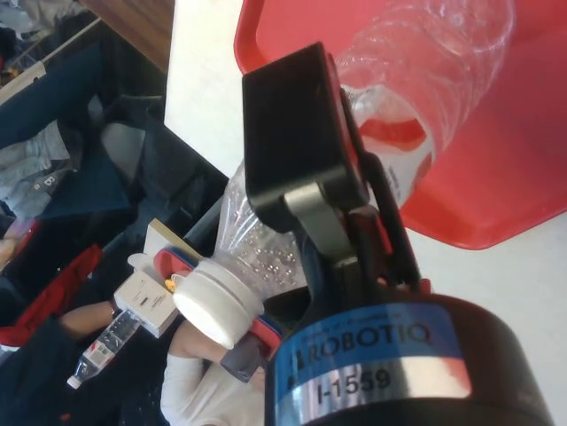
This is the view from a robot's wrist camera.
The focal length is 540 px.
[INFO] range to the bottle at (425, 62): 24.1 centimeters
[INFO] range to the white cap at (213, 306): 20.2 centimeters
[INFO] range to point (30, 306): 206.7 centimeters
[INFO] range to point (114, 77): 216.5 centimeters
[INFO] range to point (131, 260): 140.1 centimeters
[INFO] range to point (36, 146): 164.9 centimeters
